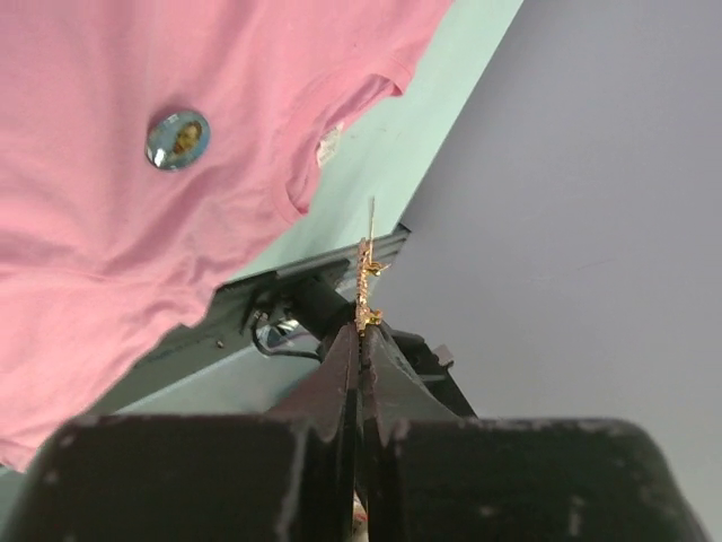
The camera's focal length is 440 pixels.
[request] between the spot at (246, 44) and the spot at (473, 221) which is further from camera
[reply] The spot at (473, 221)
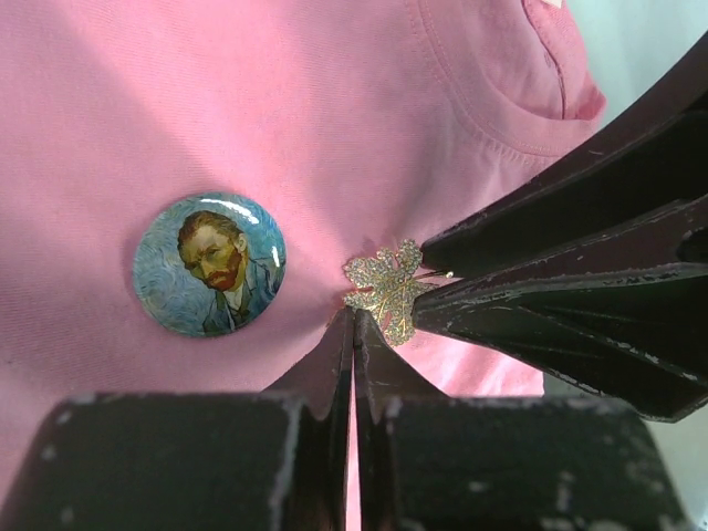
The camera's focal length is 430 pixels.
[request] between the spot at (334, 56) and the spot at (509, 158) which is further from camera
[reply] The spot at (509, 158)
